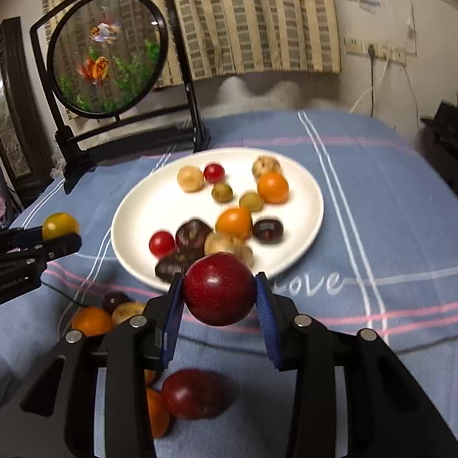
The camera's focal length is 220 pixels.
[INFO] true width of the red fruit: 37 millimeters
